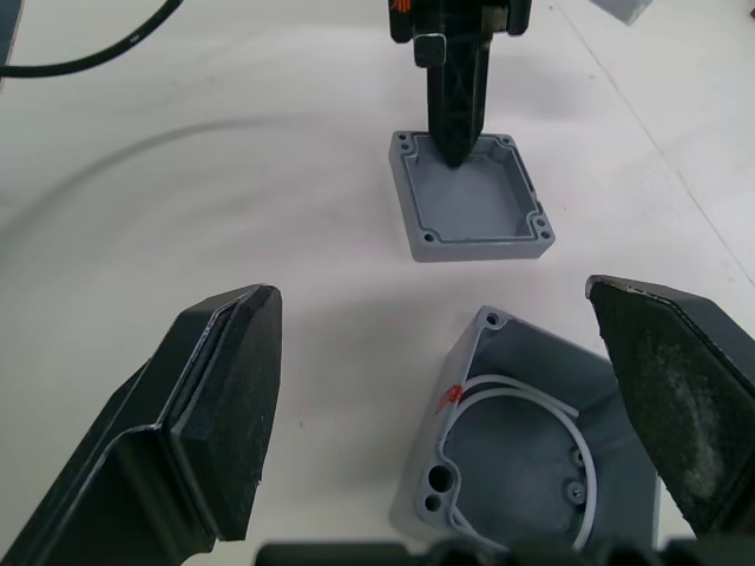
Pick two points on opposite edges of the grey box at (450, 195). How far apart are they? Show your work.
Actual span ≈ 7.1 cm
Endpoints: (399, 197), (535, 192)
Apparent span = √((535 - 399)² + (197 - 192)²) = 136 px
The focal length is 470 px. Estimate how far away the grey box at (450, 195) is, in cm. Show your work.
Distance from the camera = focal length × actual span / apparent span = 470 × 7.1 / 136 = 24.5 cm
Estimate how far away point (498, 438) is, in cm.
18.0
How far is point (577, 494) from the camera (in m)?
0.175
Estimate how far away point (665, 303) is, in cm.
7.7
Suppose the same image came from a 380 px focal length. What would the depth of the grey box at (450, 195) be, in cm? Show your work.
Distance from the camera = focal length × actual span / apparent span = 380 × 7.1 / 136 = 19.8 cm
